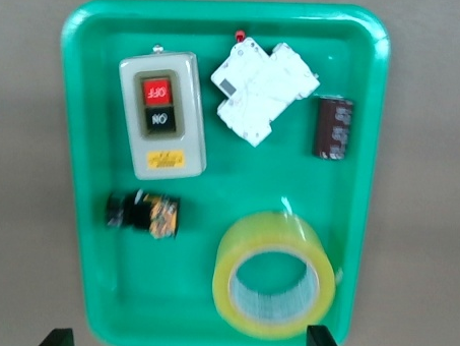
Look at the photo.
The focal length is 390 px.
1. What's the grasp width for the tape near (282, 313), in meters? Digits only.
0.106
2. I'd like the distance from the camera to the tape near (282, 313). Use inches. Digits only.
15.0
